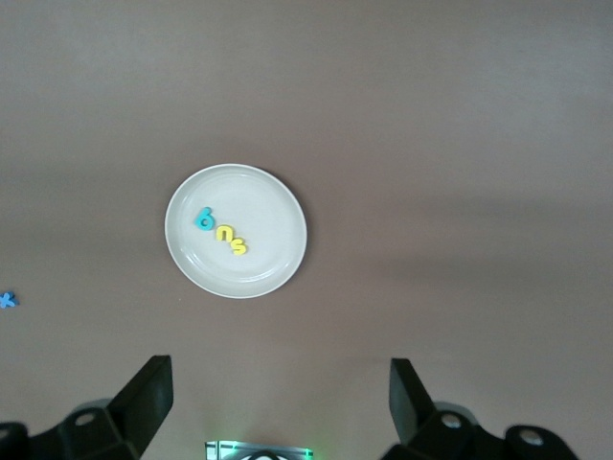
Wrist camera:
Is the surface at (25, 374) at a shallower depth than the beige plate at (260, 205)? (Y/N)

N.

